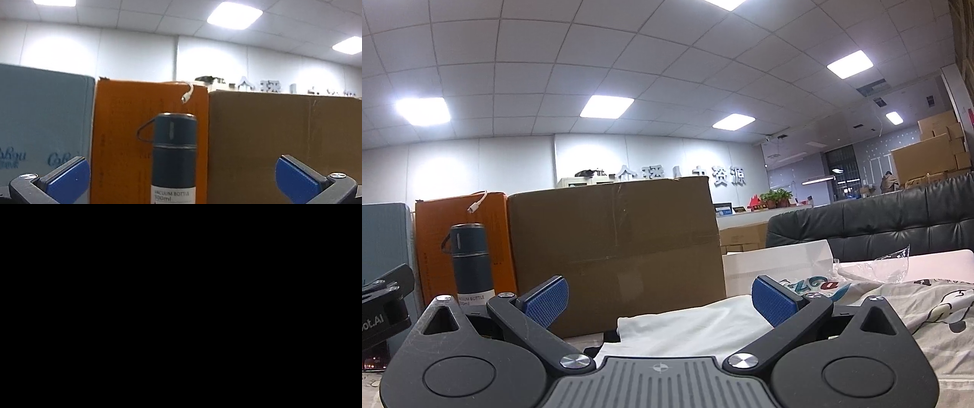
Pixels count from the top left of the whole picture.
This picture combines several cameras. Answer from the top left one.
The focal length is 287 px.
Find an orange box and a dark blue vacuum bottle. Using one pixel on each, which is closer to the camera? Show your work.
Orange box: pixel (125, 155), depth ≈ 43.8 cm
Dark blue vacuum bottle: pixel (173, 182), depth ≈ 38.1 cm
Compare the depths: 38.1 < 43.8
Closer to the camera: dark blue vacuum bottle
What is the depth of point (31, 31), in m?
3.633
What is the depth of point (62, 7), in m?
3.364
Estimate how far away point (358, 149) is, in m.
0.509
